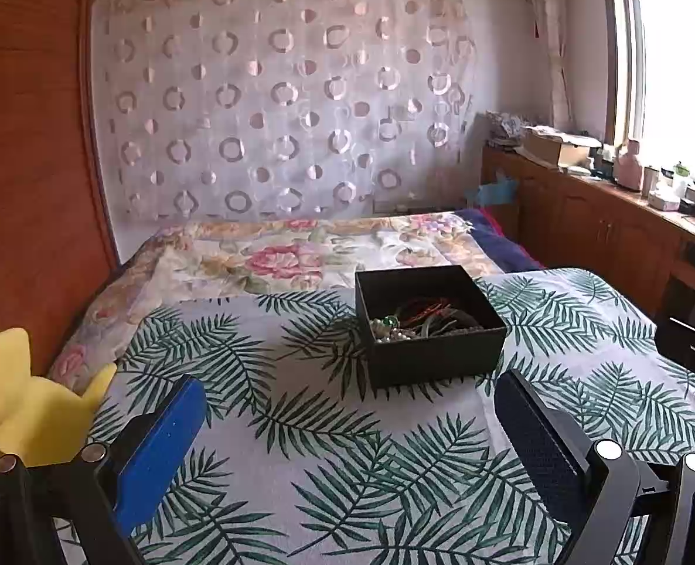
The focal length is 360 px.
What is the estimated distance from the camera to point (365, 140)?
2.078 metres

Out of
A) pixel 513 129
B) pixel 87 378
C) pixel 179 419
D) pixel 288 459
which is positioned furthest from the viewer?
pixel 513 129

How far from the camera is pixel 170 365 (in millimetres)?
351

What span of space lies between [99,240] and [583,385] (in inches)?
55.80

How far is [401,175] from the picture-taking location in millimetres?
2202

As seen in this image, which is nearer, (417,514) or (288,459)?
(417,514)

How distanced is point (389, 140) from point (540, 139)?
90.9cm

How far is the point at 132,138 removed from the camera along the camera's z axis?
1.783 m

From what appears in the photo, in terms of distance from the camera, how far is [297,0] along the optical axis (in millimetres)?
1596

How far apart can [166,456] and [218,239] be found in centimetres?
136.9

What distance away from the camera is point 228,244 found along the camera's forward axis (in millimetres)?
1335

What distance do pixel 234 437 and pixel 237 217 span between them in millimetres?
2038

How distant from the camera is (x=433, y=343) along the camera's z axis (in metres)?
0.304

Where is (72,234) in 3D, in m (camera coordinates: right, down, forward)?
(-0.882, -0.149, 0.904)

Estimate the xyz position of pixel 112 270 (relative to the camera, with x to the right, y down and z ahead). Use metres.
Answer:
(-0.906, -0.041, 1.181)

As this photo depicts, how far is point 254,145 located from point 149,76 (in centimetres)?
81.4

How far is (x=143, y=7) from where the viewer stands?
55.51 inches

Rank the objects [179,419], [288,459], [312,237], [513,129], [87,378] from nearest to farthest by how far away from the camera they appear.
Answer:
1. [179,419]
2. [288,459]
3. [87,378]
4. [312,237]
5. [513,129]

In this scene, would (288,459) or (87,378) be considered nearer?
(288,459)

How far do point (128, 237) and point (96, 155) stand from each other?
1182 millimetres

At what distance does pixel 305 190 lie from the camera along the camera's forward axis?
2.158m

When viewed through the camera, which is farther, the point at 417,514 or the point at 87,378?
the point at 87,378

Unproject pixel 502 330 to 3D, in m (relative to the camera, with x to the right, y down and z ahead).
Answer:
(0.142, 0.045, 0.309)
